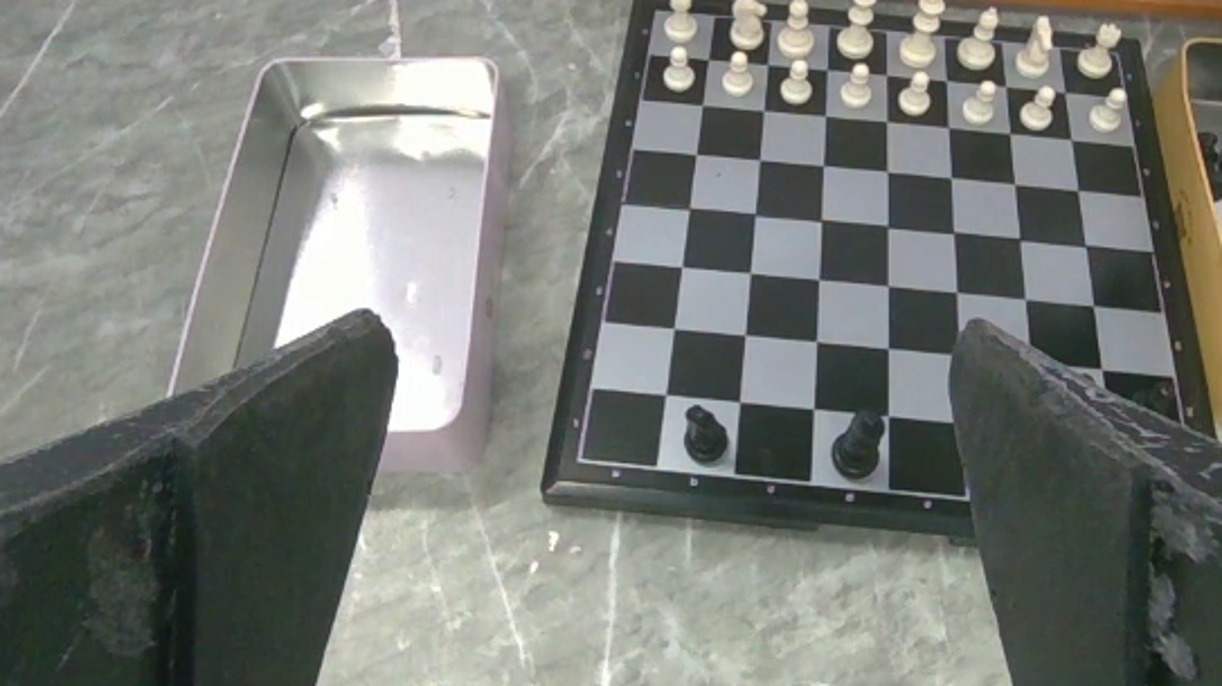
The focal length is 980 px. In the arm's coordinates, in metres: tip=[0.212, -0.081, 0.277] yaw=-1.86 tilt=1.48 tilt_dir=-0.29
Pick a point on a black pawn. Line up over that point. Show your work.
Black pawn: pixel (854, 448)
Spot straight below the gripper: (662, 656)
Error right in the picture ~ 0.074 m
Error up in the picture ~ 0.072 m
Picture right, in the arm's axes = (cos(yaw), sin(yaw)) = (cos(-1.86), sin(-1.86)) = (-0.285, -0.958)
Picture up, in the arm's axes = (-sin(yaw), cos(yaw)) = (0.958, -0.285)
Move = error right * picture right + error up * picture up = 0.074 * (-0.285, -0.958) + 0.072 * (0.958, -0.285) = (0.048, -0.091) m
Goal = tip + move = (0.212, -0.081) + (0.048, -0.091) = (0.260, -0.172) m
Length of the move = sqrt(0.048**2 + (-0.091)**2) = 0.103 m
Lined up before the move (within 0.02 m)? 0.103 >= 0.02, so no
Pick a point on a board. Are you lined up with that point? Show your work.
Board: pixel (820, 228)
Spot straight below the gripper: (662, 656)
Error right in the picture ~ 0.068 m
Error up in the picture ~ 0.186 m
Picture right, in the arm's axes = (cos(yaw), sin(yaw)) = (cos(-1.86), sin(-1.86)) = (-0.285, -0.958)
Picture up, in the arm's axes = (-sin(yaw), cos(yaw)) = (0.958, -0.285)
Move = error right * picture right + error up * picture up = 0.068 * (-0.285, -0.958) + 0.186 * (0.958, -0.285) = (0.159, -0.118) m
Goal = tip + move = (0.212, -0.081) + (0.159, -0.118) = (0.371, -0.199) m
Length of the move = sqrt(0.159**2 + (-0.118)**2) = 0.198 m
Lined up (within 0.02 m)? 0.198 >= 0.02, so no
